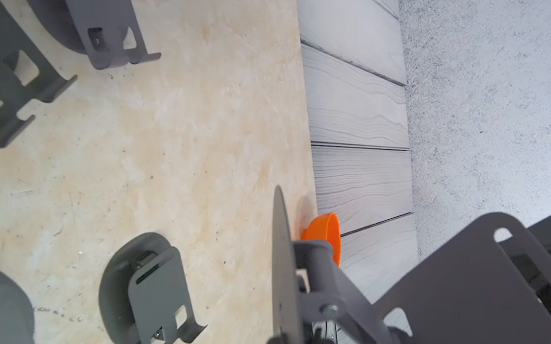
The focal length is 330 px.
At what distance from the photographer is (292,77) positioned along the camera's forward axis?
2.177 ft

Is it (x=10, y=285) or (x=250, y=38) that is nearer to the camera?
(x=10, y=285)

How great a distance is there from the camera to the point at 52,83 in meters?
0.205

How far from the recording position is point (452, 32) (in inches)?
25.02

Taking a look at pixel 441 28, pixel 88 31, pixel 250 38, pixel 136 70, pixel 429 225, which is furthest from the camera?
pixel 429 225

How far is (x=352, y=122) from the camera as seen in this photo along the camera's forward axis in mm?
725

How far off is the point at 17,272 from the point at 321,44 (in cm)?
65.6

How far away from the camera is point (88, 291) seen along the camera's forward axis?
0.242m

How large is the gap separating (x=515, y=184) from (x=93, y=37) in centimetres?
73.2

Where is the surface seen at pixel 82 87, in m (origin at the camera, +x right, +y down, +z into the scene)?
(-0.138, -0.057, 0.244)

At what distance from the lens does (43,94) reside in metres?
0.201

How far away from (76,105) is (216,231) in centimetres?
19.9

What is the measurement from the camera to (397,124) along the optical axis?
0.699 meters

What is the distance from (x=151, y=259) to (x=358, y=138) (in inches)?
21.64

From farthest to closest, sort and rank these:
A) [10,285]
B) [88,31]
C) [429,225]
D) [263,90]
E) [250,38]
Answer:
1. [429,225]
2. [263,90]
3. [250,38]
4. [88,31]
5. [10,285]

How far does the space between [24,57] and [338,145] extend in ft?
2.022

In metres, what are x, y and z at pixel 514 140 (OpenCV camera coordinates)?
(0.468, -0.059, 0.626)

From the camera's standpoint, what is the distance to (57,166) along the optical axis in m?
0.225

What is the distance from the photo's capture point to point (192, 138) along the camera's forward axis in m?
0.356

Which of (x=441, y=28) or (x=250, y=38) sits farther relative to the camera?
(x=441, y=28)

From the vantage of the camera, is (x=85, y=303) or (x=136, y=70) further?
(x=136, y=70)

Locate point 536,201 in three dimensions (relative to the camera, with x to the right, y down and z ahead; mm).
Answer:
(512, 52, 628)

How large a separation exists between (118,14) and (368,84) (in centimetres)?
55.6
